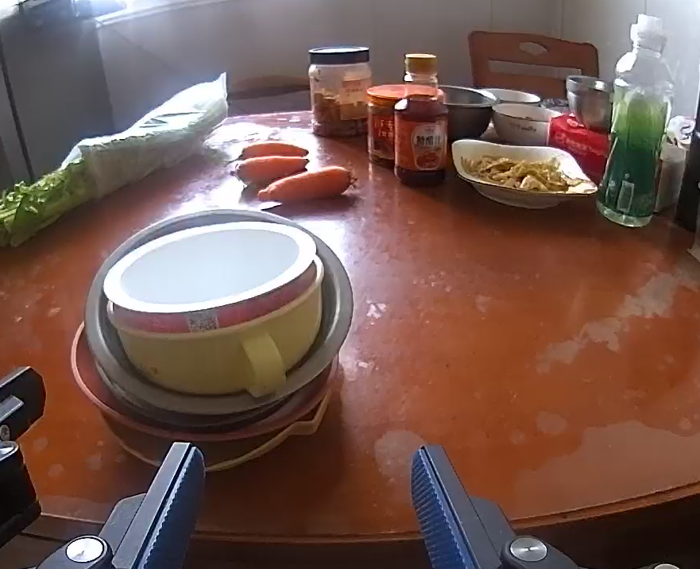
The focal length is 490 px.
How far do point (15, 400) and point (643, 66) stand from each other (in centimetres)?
55.8

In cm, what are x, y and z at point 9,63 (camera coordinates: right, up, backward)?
(-76.4, 53.3, -84.7)

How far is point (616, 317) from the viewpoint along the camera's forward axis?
1.159 ft

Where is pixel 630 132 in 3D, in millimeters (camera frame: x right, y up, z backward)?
(295, 164, -439)

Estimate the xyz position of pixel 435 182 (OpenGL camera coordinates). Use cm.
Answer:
(10.0, 12.0, -56.4)

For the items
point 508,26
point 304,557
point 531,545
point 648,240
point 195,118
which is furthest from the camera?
point 508,26

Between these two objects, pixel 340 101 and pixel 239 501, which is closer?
pixel 239 501

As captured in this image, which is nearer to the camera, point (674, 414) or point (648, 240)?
point (674, 414)

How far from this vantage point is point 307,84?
4.735 ft

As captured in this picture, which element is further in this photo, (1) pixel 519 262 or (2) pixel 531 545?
(1) pixel 519 262

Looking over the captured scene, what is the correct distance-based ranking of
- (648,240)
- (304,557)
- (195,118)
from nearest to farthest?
1. (304,557)
2. (648,240)
3. (195,118)

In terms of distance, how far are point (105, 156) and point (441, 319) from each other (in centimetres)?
45.0

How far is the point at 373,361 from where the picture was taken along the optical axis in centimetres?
31.8

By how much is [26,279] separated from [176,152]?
0.30 metres

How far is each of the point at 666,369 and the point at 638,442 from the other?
81mm

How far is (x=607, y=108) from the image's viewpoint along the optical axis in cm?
53.2

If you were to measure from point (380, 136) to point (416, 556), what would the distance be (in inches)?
20.08

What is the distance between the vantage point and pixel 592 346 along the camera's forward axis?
325 mm

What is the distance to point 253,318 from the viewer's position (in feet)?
0.67

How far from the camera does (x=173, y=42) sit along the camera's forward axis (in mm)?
1366

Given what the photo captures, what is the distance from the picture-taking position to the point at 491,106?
2.237 feet

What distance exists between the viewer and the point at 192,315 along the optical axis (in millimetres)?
198

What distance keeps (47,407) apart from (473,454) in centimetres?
27.5
